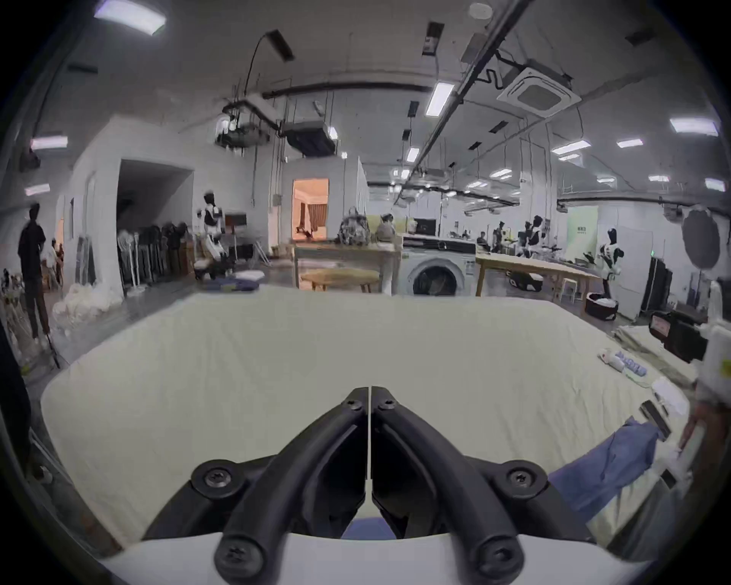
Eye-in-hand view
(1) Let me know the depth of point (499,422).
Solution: 32 cm
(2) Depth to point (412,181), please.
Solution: 782 cm
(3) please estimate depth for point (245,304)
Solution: 79 cm
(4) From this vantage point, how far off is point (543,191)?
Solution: 468 cm
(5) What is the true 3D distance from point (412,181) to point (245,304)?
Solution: 867 cm
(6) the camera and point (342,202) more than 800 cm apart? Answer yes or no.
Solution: no
